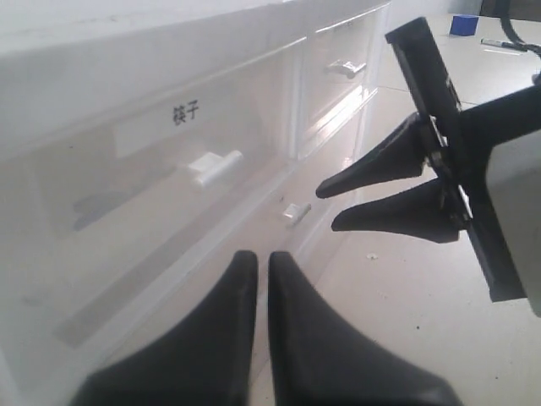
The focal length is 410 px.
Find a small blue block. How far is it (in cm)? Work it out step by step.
Position in the image: (465, 24)
Edges: (451, 25), (477, 25)
Span in the image = 477 - 451 = 26 px
True span ~ 8.5 cm
Distance = focal length * true span / span in the image = 410 * 8.5 / 26 = 134.0 cm
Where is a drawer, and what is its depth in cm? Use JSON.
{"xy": [122, 203], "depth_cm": 9.5}
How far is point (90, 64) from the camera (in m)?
0.073
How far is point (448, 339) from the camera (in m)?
0.319
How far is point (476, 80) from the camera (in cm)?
86.6
